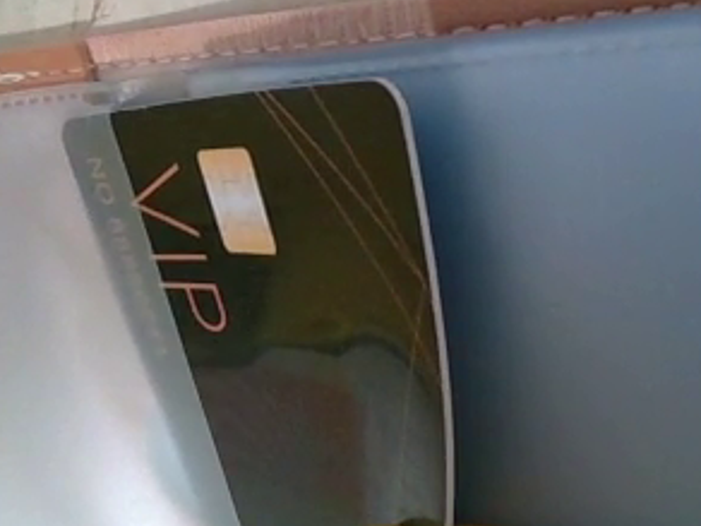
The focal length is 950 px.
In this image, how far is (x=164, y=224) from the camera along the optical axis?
10.1cm

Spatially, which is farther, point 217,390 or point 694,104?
point 217,390

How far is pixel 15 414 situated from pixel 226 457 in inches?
1.39

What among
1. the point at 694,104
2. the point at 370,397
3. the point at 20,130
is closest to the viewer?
the point at 694,104

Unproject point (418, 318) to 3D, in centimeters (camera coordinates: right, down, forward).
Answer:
(0.6, 0.5, 8.3)

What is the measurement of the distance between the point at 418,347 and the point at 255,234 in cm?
2.0

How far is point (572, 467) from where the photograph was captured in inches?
3.36

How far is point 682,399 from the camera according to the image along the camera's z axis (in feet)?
0.252

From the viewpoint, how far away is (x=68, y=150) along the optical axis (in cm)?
10.8

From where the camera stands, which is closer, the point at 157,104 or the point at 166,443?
the point at 157,104

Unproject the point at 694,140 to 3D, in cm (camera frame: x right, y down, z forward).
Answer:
(2.6, -0.9, 6.9)

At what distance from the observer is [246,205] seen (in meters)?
0.092

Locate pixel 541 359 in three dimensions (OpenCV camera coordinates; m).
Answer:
(0.017, 0.008, 0.083)

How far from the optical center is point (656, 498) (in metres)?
0.082

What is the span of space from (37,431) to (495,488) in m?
0.067

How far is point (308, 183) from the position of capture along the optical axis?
3.37 inches

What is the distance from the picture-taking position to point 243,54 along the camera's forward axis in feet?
0.315

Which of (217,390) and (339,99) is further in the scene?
(217,390)

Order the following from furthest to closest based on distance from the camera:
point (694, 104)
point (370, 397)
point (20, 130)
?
1. point (20, 130)
2. point (370, 397)
3. point (694, 104)

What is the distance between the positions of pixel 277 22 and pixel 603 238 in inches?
1.56

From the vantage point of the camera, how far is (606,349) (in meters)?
0.079
